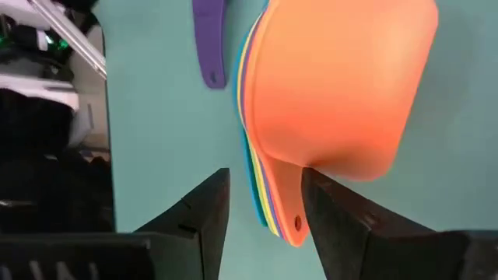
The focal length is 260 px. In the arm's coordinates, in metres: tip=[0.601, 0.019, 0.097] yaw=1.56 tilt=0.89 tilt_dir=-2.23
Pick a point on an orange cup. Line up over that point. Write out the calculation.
Orange cup: pixel (335, 85)
Spot straight below the gripper: (287, 182)
Gap right in the image ≈ 0.032 m
Gap up in the image ≈ 0.034 m
Image right, in the arm's axes = (cos(yaw), sin(yaw)) = (cos(1.56), sin(1.56)) = (0.011, 1.000)
Image up, in the arm's axes = (-sin(yaw), cos(yaw)) = (-1.000, 0.011)
Move = gap right × image right + gap up × image up = 0.032 × (0.011, 1.000) + 0.034 × (-1.000, 0.011) = (-0.034, 0.032) m
Target = tip + move = (0.601, 0.019) + (-0.034, 0.032) = (0.567, 0.051) m
Distance to move = √((-0.034)² + 0.032²) = 0.047 m
Lined up to begin with (within 0.02 m)? 0.047 ≥ 0.02, so no
